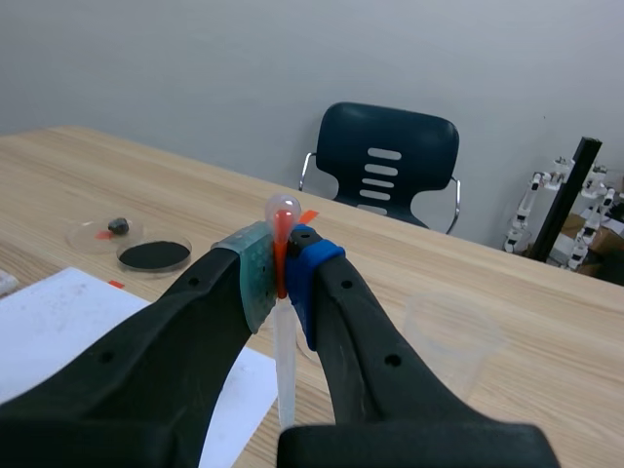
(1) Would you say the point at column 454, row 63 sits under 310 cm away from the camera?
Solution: Yes
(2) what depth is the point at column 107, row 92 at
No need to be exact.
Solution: Approximately 134 cm
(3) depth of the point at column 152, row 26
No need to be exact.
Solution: Approximately 122 cm
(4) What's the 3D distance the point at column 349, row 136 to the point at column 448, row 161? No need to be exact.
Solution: Approximately 33 cm
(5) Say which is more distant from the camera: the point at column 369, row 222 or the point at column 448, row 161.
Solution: The point at column 448, row 161
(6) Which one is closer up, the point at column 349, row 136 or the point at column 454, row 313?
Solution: The point at column 454, row 313
